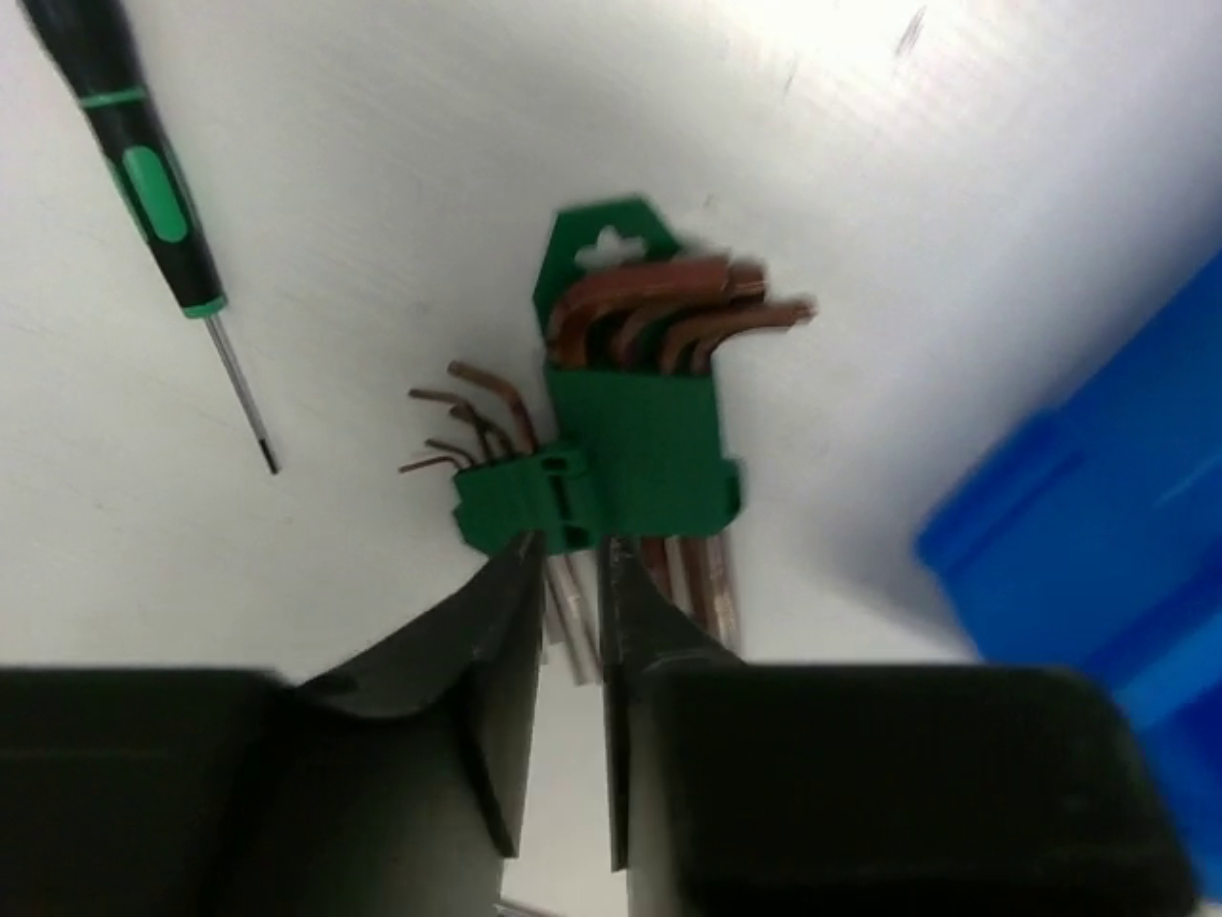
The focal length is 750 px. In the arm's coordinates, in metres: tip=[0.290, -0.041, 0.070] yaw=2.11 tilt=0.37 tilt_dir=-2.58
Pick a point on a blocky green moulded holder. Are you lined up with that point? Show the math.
Blocky green moulded holder: at (638, 467)
Going straight down, the gripper lands at: (578, 435)
Error right in the image ~ 0.016 m
Error up in the image ~ -0.011 m
Image right, in the arm's axes = (cos(yaw), sin(yaw)) = (cos(2.11), sin(2.11)) = (-0.513, 0.858)
Image up, in the arm's axes = (-sin(yaw), cos(yaw)) = (-0.858, -0.513)
Move = error right * image right + error up * image up = 0.016 * (-0.513, 0.858) + (-0.011) * (-0.858, -0.513) = (0.001, 0.019) m
Target = tip + move = (0.290, -0.041) + (0.001, 0.019) = (0.291, -0.022) m
Distance to move = sqrt(0.001**2 + 0.019**2) = 0.019 m
Lined up (within 0.02 m)? 0.019 < 0.02, so yes
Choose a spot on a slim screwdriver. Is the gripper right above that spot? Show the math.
Slim screwdriver: at (83, 33)
Going straight down, the gripper lands at: (578, 435)
Error right in the image ~ -0.100 m
Error up in the image ~ 0.090 m
Image right, in the arm's axes = (cos(yaw), sin(yaw)) = (cos(2.11), sin(2.11)) = (-0.513, 0.858)
Image up, in the arm's axes = (-sin(yaw), cos(yaw)) = (-0.858, -0.513)
Move = error right * image right + error up * image up = -0.100 * (-0.513, 0.858) + 0.090 * (-0.858, -0.513) = (-0.026, -0.132) m
Target = tip + move = (0.290, -0.041) + (-0.026, -0.132) = (0.264, -0.173) m
Distance to move = sqrt((-0.026)**2 + (-0.132)**2) = 0.135 m
Lined up (within 0.02 m)? 0.135 >= 0.02, so no
